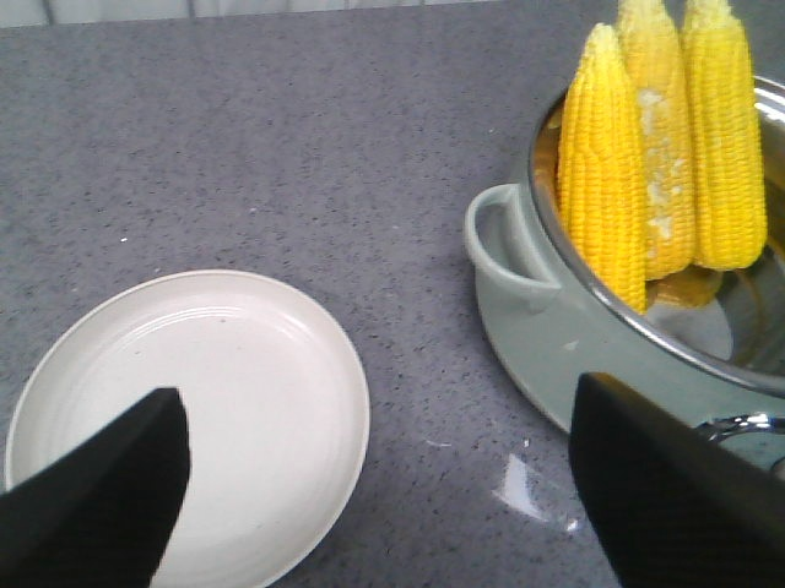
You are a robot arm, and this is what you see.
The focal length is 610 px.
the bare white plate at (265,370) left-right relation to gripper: left
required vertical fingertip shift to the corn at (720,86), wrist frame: 38 mm up
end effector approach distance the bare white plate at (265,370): 233 mm
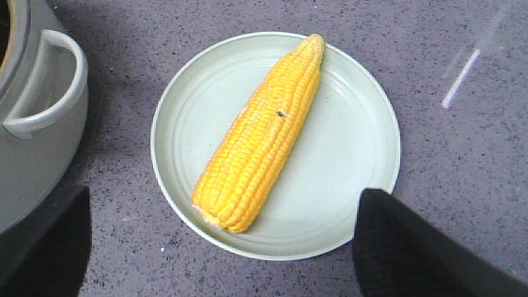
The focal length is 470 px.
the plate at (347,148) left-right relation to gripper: right
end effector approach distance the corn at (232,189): 182 mm
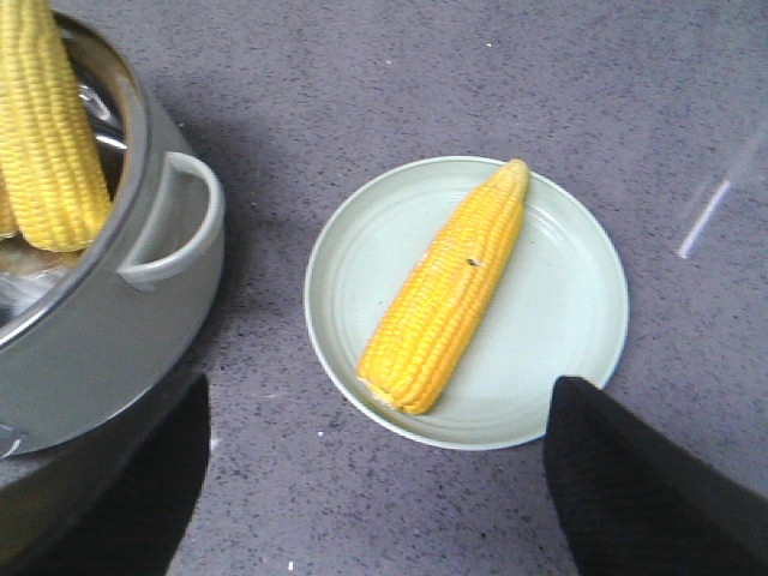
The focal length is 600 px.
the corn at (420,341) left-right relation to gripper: right
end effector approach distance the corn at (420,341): 190 mm
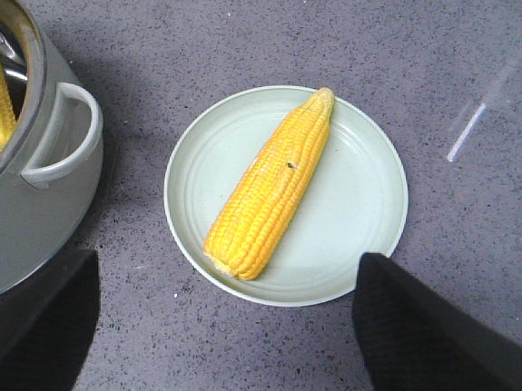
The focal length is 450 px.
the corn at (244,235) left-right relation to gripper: right
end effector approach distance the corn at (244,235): 184 mm
